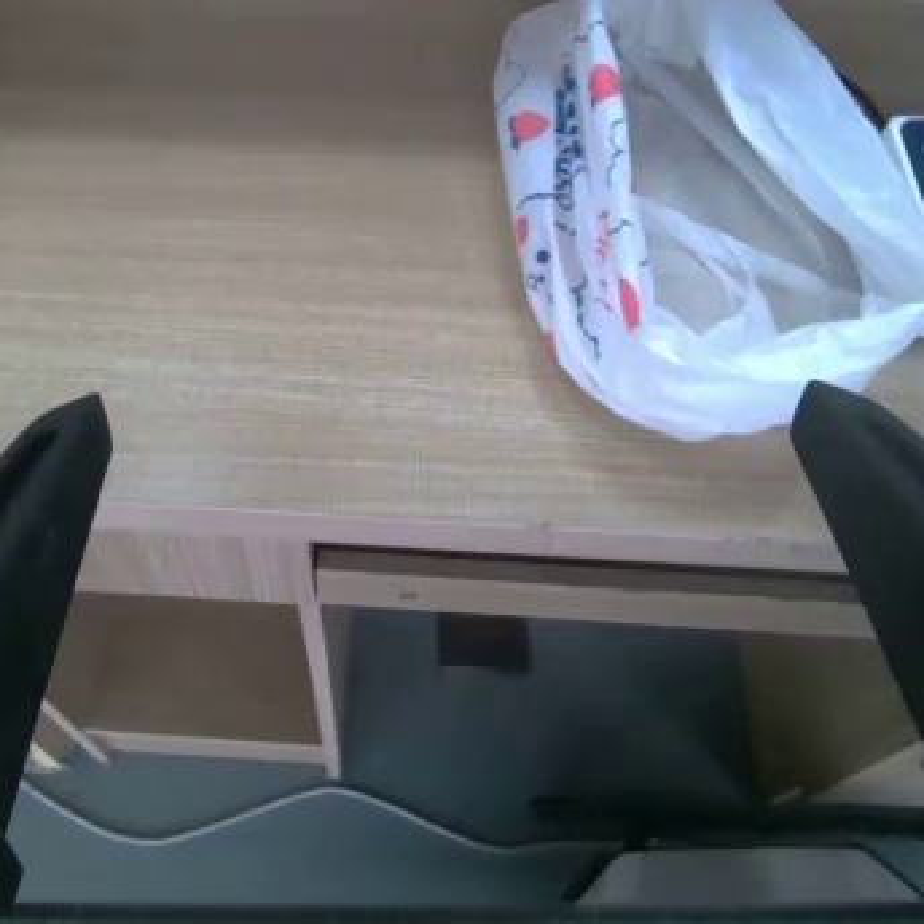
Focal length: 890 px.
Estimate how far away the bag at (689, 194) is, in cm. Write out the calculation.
Real size: about 20.0 cm
Edges: (526, 286), (855, 102)
Size in the image = sqrt((855 - 526)^2 + (286 - 102)^2) = 377 px
Depth = focal length * real size / size in the image = 890 * 20.0 / 377 = 47.2 cm
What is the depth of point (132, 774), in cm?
97.9
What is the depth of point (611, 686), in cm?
103.9
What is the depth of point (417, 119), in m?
0.557
